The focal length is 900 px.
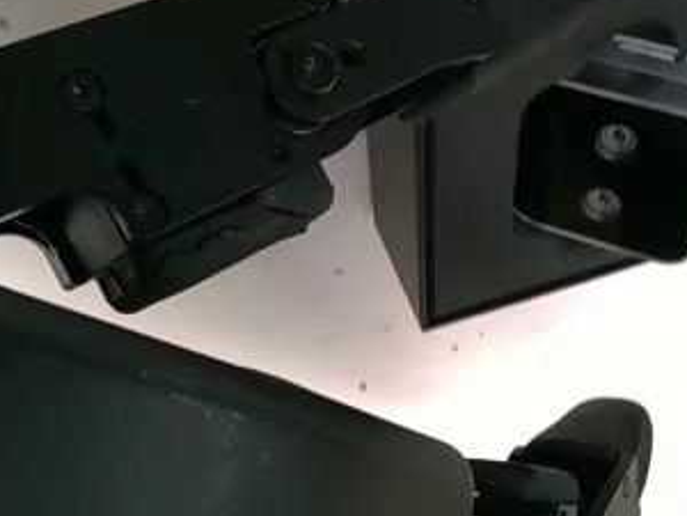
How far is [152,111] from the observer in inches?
3.37

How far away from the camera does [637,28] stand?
16.0 centimetres

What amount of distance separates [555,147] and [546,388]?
0.178m

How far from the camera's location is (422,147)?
16.6 centimetres

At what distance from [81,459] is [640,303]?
27.6 cm

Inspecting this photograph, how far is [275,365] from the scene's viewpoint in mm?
272

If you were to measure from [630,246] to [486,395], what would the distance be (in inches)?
5.87

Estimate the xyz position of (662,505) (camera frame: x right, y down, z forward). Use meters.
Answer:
(0.171, 0.132, 0.476)

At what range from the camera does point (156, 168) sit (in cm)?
8.6

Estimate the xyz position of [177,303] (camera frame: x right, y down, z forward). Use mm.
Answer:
(-43, 12, 237)

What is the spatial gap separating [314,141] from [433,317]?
115 mm

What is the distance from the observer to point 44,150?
8.0 cm

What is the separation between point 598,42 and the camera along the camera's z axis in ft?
0.525

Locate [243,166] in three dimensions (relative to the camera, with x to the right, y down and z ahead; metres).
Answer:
(-0.010, -0.009, 0.092)

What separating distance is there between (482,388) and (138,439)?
0.869 ft

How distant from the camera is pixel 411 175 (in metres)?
0.177

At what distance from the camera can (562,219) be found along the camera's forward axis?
7.32 inches
